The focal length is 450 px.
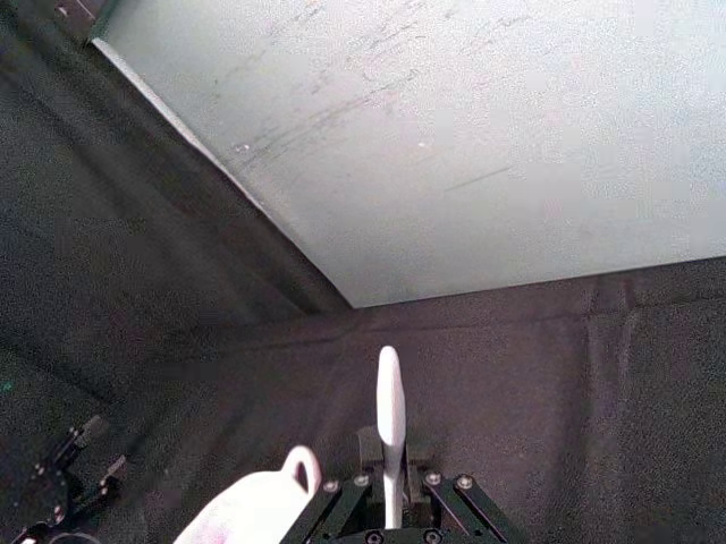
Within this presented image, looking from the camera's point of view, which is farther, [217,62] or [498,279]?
[498,279]

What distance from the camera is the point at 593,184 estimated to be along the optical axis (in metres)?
0.628

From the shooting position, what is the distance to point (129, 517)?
0.528 m

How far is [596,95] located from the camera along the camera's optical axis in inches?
21.31

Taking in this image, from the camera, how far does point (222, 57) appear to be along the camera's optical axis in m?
0.711

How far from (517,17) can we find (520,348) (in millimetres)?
394

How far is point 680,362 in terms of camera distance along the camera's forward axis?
0.270 meters

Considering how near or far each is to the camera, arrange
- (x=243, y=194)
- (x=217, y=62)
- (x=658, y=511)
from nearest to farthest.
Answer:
(x=658, y=511), (x=217, y=62), (x=243, y=194)

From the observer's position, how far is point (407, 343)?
1.433ft

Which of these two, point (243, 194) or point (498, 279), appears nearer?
point (498, 279)

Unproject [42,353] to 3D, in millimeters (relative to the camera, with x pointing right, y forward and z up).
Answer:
(-570, 789, -143)

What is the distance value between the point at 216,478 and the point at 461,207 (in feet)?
1.761

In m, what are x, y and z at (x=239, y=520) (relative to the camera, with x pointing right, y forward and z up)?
(-0.096, 0.348, -0.195)

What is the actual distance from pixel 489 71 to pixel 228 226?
59.0 cm

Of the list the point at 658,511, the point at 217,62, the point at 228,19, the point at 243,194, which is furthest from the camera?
the point at 243,194

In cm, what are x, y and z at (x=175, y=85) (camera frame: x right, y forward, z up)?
(-33.7, 80.0, 33.8)

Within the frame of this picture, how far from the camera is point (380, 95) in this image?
65.4cm

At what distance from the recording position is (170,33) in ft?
2.346

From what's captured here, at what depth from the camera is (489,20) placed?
52.6cm

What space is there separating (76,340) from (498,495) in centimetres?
82.3

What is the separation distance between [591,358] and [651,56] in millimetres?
387

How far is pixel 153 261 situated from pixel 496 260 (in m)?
0.665

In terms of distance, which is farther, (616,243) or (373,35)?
(616,243)
